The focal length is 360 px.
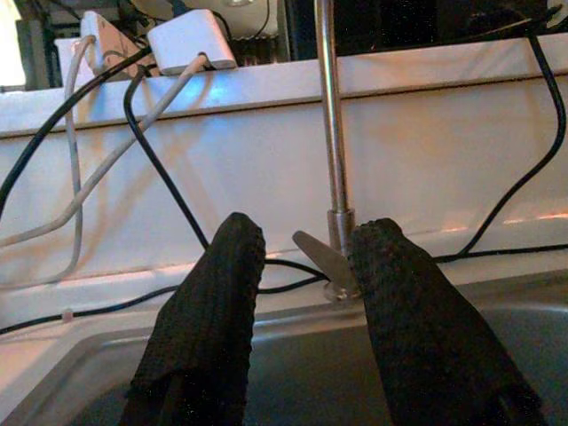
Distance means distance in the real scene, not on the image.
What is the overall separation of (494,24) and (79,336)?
55.3 centimetres

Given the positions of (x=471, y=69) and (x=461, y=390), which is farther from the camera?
(x=471, y=69)

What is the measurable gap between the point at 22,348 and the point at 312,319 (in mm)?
282

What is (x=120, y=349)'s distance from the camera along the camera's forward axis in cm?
32.0

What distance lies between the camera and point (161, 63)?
326 mm

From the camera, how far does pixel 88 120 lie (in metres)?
0.350

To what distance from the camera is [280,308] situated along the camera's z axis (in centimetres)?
36.5

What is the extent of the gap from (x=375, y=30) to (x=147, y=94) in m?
0.288

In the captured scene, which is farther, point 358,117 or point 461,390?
point 358,117

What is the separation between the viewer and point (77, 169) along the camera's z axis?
12.99 inches

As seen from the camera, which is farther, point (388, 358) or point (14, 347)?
point (14, 347)

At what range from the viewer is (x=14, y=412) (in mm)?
254

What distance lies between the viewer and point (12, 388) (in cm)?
28.6

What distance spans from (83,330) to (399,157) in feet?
1.256

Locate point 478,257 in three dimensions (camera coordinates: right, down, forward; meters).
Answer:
(0.227, 0.058, 0.408)

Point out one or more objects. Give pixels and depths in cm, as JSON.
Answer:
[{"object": "tap", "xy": [330, 114], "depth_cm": 32.2}]

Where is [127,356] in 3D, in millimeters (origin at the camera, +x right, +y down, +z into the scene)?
(-136, 130, 309)

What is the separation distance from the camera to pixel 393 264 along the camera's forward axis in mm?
80
